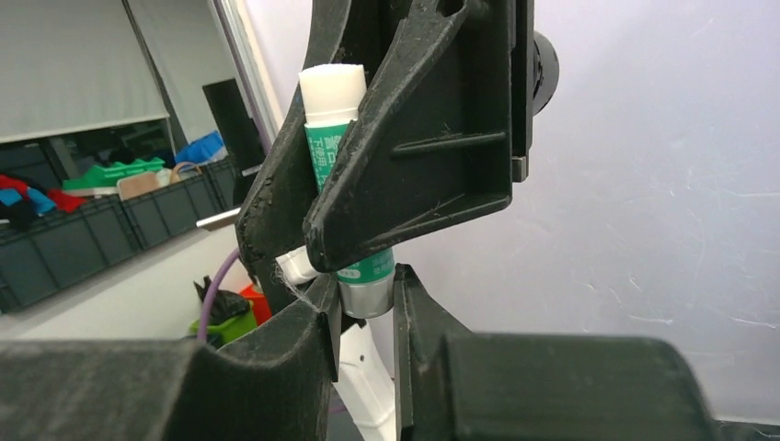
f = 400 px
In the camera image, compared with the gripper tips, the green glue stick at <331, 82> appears higher.
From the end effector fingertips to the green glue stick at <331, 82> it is 72 millimeters.
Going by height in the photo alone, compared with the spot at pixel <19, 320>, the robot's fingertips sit higher.
